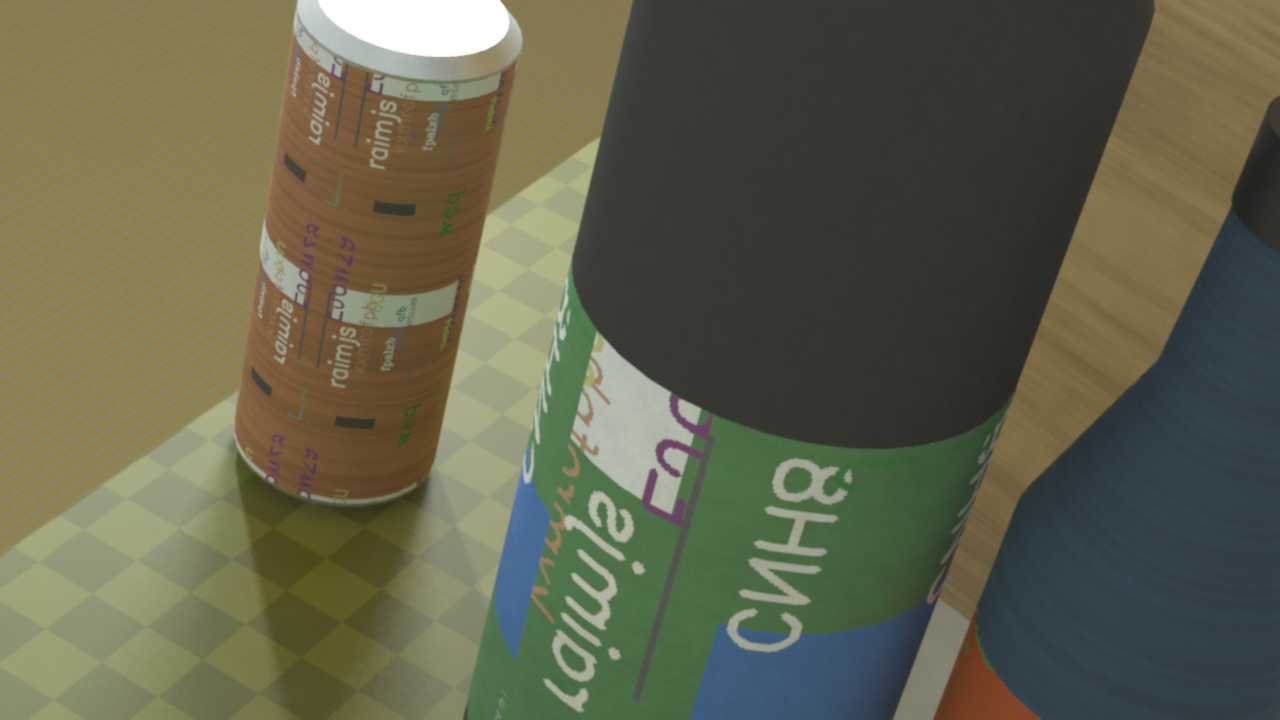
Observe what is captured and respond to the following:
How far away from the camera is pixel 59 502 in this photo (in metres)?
1.971

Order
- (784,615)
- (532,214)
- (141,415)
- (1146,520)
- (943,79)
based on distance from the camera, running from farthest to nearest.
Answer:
(141,415), (532,214), (784,615), (1146,520), (943,79)

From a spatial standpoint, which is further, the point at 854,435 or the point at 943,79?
the point at 854,435

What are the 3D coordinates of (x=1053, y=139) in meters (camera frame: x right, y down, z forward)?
(0.068, -0.036, 0.415)

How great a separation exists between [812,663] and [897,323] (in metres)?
0.080

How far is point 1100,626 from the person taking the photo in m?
0.442

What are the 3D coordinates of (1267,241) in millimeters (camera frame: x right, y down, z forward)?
(103, -19, 412)

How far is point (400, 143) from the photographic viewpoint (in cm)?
57.5

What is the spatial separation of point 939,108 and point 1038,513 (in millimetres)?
90

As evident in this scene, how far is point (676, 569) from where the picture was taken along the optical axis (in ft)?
1.518

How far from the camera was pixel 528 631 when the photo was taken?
0.496 m

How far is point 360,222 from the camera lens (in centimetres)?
58.8

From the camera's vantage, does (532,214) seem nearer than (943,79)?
No

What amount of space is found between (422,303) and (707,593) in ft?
0.547

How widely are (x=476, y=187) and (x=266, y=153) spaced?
188.4 centimetres

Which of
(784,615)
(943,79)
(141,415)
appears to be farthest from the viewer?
(141,415)

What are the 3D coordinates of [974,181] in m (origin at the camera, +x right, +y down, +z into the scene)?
(0.055, -0.029, 0.413)

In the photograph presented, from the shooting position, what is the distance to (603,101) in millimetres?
2667

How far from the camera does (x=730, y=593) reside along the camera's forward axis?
1.517ft

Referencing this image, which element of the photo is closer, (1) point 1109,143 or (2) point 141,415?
(1) point 1109,143

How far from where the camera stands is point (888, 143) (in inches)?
16.01

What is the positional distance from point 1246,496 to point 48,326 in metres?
1.825

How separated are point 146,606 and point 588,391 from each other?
182 mm
